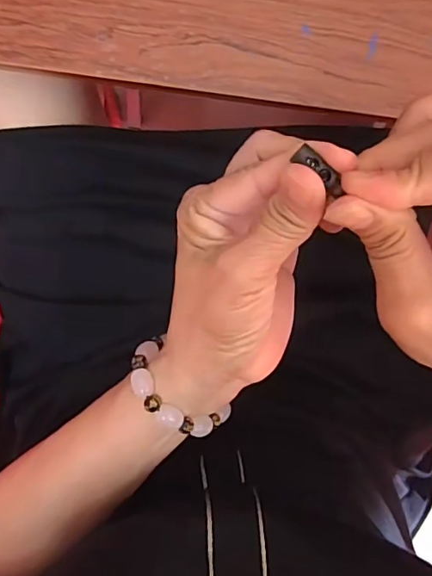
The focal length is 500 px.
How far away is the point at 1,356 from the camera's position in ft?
1.268

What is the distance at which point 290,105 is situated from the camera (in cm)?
27.6

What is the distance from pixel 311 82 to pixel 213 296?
0.146 metres

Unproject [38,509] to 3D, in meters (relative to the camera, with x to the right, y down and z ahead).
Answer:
(-0.093, 0.116, 0.273)

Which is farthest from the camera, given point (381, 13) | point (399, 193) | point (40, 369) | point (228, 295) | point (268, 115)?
point (268, 115)

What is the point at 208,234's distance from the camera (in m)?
0.221

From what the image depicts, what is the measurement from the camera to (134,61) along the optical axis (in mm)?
267

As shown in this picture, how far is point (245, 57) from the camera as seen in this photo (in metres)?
0.269

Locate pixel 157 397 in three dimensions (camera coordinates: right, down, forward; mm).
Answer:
(-27, 51, 238)

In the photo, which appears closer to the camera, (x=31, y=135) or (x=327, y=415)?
(x=31, y=135)

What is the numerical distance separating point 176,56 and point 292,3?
71mm

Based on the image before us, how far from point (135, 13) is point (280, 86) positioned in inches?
3.48

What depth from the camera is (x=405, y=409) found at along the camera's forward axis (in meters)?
0.420

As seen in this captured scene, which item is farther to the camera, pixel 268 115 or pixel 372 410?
pixel 268 115

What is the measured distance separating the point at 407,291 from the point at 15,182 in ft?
0.939

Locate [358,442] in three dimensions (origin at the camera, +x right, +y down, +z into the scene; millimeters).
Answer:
(111, 120, 390)

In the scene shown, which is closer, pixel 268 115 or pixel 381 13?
pixel 381 13

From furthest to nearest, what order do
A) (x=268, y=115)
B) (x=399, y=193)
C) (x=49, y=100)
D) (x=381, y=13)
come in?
(x=268, y=115) → (x=49, y=100) → (x=381, y=13) → (x=399, y=193)

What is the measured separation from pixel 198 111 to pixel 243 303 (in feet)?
1.979

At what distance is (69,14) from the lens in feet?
0.864

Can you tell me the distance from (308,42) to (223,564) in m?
0.266

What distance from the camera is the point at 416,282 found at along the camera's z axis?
0.599 feet

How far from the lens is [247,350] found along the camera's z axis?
0.717 feet
